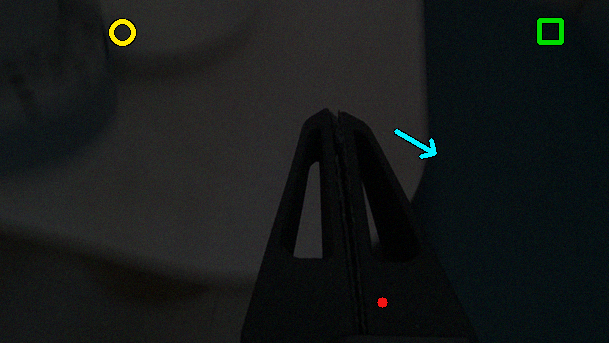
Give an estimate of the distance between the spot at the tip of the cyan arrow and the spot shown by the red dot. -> About 28.1in.
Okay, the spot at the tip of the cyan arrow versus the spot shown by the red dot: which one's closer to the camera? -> The spot shown by the red dot.
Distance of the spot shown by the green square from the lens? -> About 42.2in.
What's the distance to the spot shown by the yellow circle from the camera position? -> About 11.2in.
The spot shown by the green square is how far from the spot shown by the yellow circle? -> About 43.5in.
